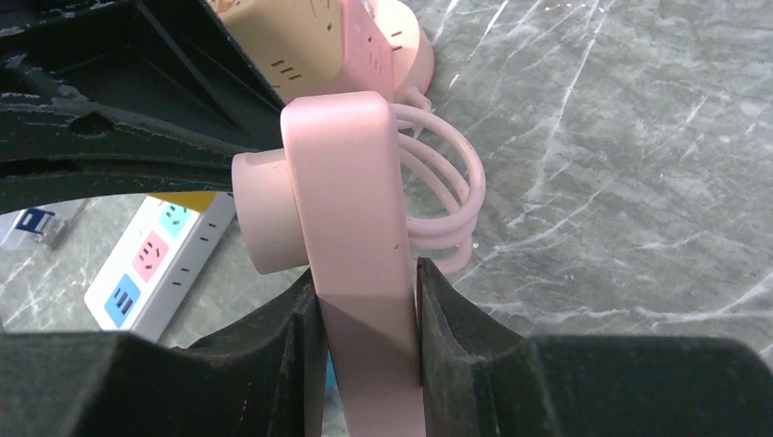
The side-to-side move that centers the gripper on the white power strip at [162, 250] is one hundred seventy-nine millimetres left.
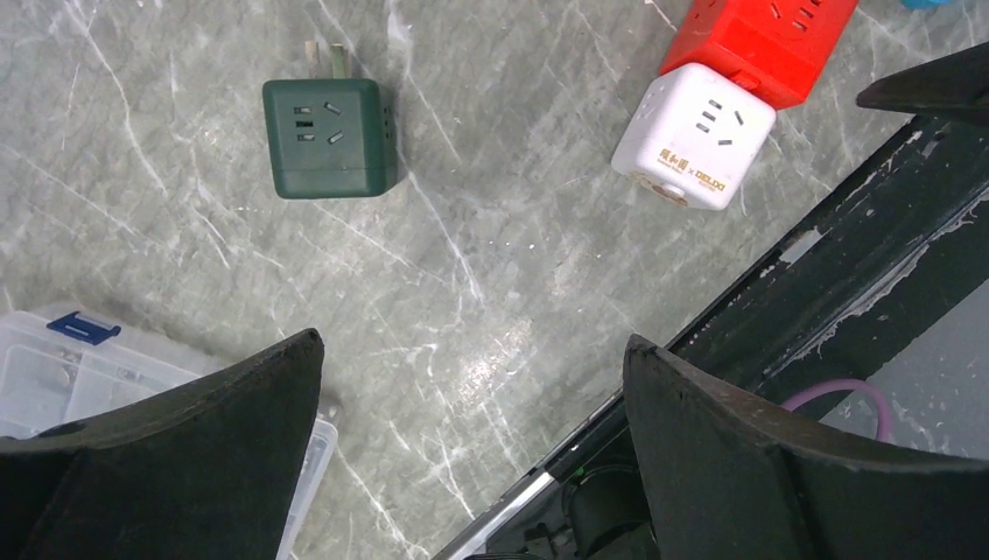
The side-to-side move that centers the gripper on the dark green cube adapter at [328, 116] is seventy-five millimetres left.
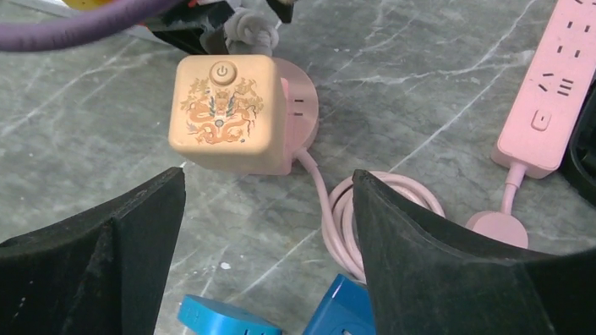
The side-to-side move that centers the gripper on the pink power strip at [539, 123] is two hundred six millimetres right.
